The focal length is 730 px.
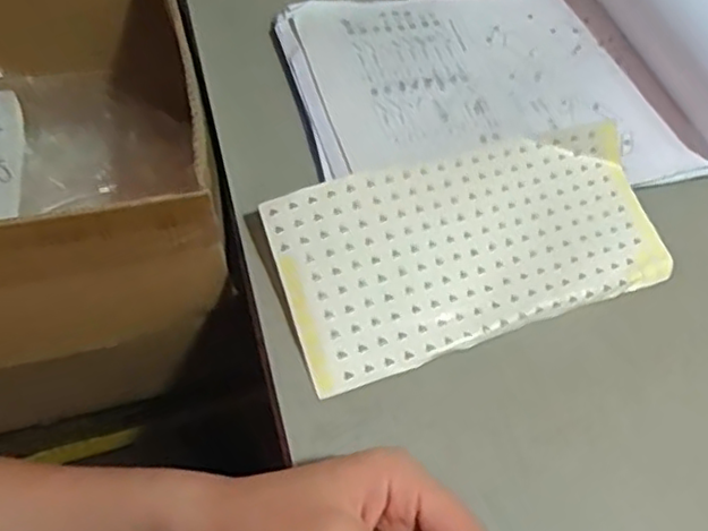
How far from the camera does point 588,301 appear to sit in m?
0.44

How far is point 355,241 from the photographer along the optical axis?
44.3 cm

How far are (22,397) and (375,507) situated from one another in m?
0.34

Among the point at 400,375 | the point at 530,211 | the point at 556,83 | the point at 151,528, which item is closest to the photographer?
the point at 151,528

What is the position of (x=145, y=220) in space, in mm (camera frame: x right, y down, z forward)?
(-110, -25, 423)

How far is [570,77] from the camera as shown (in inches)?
21.07

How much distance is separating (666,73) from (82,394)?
51.0cm

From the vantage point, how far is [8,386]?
20.79 inches

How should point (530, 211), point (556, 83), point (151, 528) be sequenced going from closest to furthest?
point (151, 528), point (530, 211), point (556, 83)

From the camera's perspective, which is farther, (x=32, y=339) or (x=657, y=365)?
(x=32, y=339)

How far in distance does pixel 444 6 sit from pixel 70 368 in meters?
0.38

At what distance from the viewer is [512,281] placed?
0.44 m

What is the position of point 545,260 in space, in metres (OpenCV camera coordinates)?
(0.122, -0.003, 0.450)

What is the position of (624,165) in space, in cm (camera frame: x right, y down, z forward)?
(18.8, -6.9, 48.5)

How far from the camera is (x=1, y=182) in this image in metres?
0.61

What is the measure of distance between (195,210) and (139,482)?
0.15m

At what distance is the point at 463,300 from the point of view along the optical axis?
43.7cm

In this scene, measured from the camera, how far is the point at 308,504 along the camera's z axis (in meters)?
0.31

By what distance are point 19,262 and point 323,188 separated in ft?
0.55

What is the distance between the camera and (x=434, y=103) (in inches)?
20.39

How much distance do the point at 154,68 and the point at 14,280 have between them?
24.4 centimetres

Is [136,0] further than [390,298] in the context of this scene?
Yes

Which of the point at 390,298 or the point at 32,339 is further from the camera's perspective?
the point at 32,339
